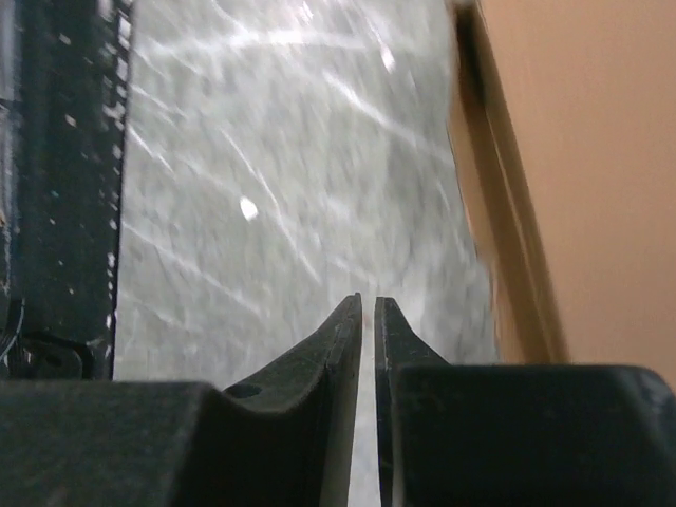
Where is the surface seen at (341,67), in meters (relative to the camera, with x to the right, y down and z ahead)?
(0.002, -0.093, 0.230)

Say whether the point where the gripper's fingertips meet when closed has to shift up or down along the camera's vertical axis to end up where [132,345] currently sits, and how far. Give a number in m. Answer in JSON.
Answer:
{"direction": "down", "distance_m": 0.037}

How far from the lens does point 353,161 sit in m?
0.238

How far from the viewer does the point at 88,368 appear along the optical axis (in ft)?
0.947

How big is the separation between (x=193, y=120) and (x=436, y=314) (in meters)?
0.166

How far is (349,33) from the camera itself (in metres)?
0.226

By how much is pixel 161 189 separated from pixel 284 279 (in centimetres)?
8.4

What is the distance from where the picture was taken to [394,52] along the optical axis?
0.223 meters

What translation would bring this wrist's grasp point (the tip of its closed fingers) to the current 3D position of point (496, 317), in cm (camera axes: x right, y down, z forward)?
(7.4, 1.6, 8.7)

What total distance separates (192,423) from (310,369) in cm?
5.5

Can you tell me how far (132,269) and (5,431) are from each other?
26.0 cm

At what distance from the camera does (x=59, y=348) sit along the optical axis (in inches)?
11.37

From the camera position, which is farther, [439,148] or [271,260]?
[271,260]

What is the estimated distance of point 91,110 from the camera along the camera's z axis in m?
0.260

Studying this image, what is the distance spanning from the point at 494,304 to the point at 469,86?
0.113m

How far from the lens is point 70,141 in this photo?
266 mm

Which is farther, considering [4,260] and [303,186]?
[4,260]

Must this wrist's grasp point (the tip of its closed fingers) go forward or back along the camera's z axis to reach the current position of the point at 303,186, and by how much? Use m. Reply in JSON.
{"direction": "forward", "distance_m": 0.097}

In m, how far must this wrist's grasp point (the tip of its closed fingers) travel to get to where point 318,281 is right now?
0.108

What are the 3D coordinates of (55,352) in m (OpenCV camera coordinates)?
(-0.166, 0.059, 0.289)

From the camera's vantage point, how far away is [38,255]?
28.4 centimetres

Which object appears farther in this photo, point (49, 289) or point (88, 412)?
point (49, 289)

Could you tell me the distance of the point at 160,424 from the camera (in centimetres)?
3.3

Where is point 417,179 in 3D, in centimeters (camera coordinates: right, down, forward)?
(4.2, -3.8, 23.3)

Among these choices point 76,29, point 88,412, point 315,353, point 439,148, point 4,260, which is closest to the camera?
point 88,412

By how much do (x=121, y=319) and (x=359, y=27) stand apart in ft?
0.695

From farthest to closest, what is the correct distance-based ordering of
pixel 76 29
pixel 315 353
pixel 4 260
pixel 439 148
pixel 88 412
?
pixel 4 260 → pixel 76 29 → pixel 439 148 → pixel 315 353 → pixel 88 412
